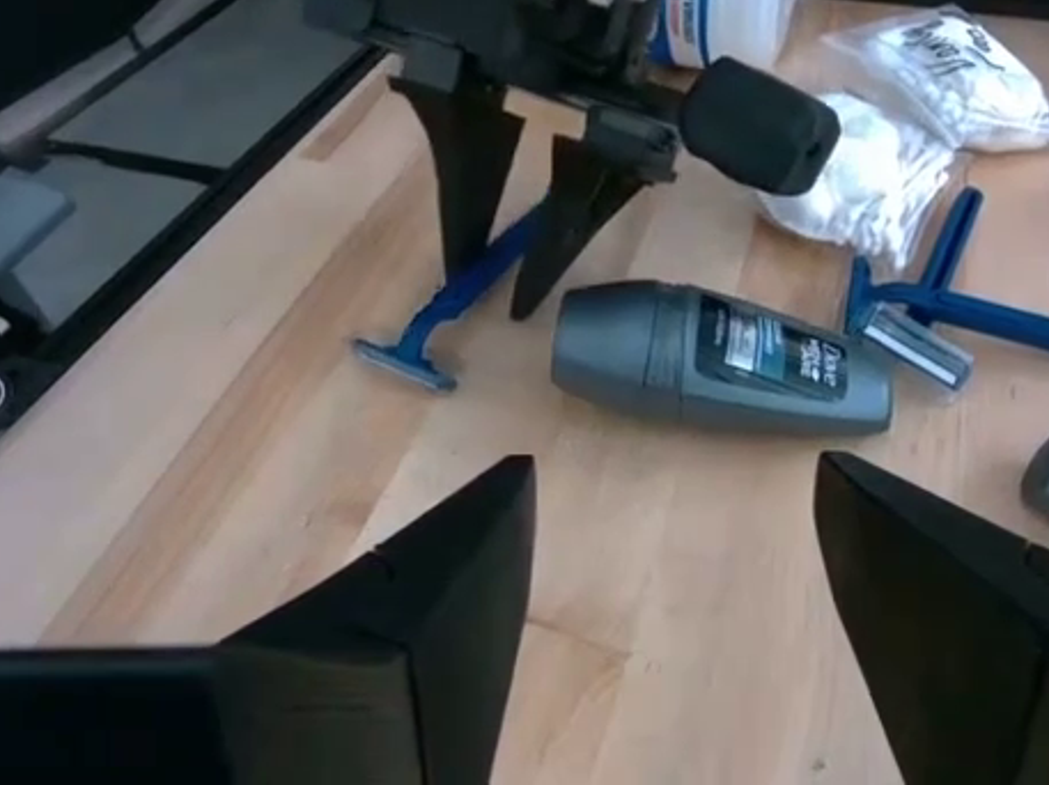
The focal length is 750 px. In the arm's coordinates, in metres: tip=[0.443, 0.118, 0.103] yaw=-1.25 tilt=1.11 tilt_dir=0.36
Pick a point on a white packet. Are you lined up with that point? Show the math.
White packet: pixel (880, 164)
Where the gripper would land if lowered vertically: (690, 736)
Error right in the picture ≈ 0.092 m
Error up in the picture ≈ 0.215 m
Picture right, in the arm's axes = (cos(yaw), sin(yaw)) = (cos(-1.25), sin(-1.25)) = (0.315, -0.949)
Picture up, in the arm's axes = (-sin(yaw), cos(yaw)) = (0.949, 0.315)
Move = error right · picture right + error up · picture up = 0.092 · (0.315, -0.949) + 0.215 · (0.949, 0.315) = (0.233, -0.020) m
New position = tip + move = (0.443, 0.118) + (0.233, -0.020) = (0.676, 0.098) m
Distance to move = √(0.233² + (-0.020)²) = 0.234 m
Lined up (within 0.02 m)? 0.234 ≥ 0.02, so no
